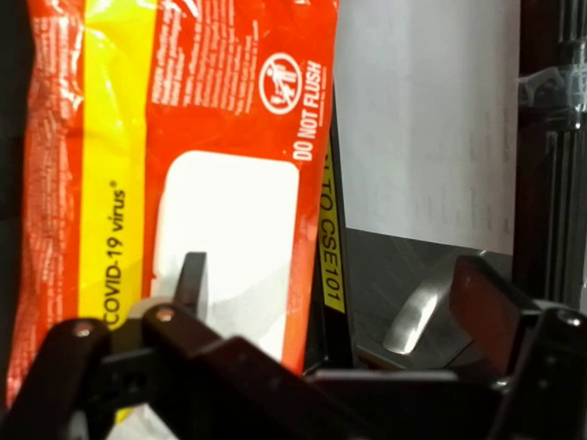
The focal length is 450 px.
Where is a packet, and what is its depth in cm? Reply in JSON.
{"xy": [187, 137], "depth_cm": 16.5}
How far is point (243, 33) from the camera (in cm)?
17.1
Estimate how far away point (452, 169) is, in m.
0.312
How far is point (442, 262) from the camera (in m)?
0.500
